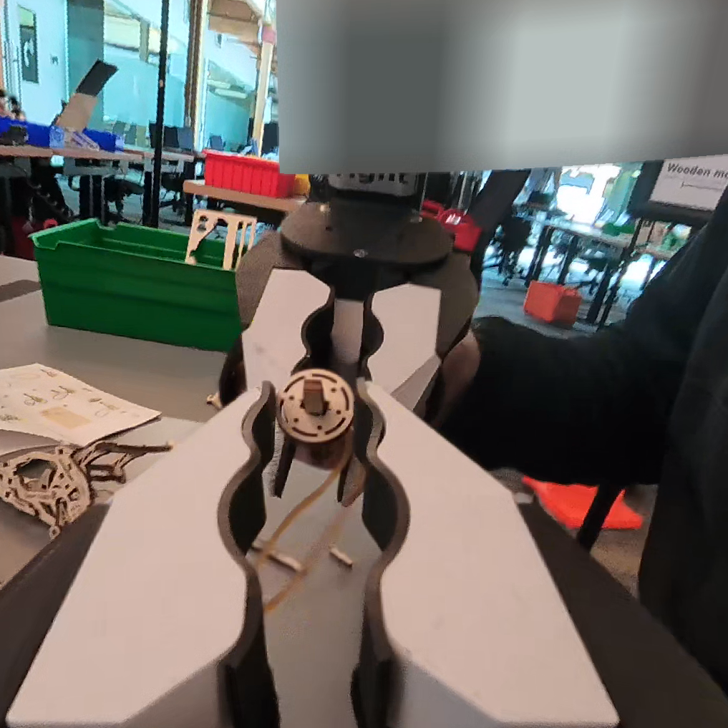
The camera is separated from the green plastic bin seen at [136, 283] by 26.3 in.
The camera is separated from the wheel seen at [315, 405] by 5.8 in.
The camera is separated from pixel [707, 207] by 31.0 in.
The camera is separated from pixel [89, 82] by 138.7 in.
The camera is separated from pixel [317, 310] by 8.4 in.
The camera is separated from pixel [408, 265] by 9.4 in.
